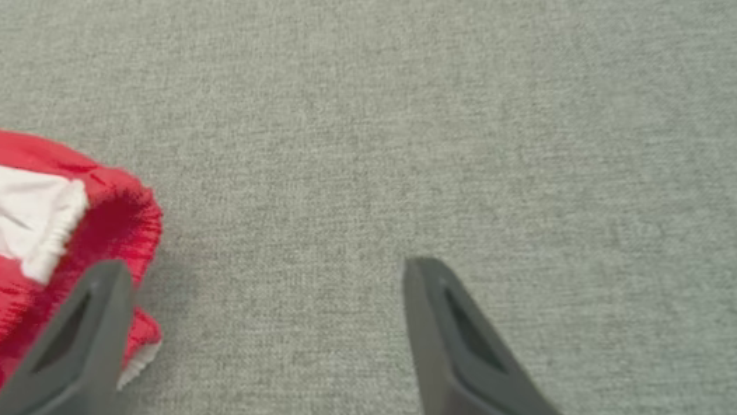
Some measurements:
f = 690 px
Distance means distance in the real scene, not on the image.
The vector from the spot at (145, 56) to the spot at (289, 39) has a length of 0.050 m.
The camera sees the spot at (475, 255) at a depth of 0.174 m.
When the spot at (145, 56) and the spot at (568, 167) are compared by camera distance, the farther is the spot at (145, 56).
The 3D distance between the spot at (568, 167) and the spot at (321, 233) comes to 0.066 m.
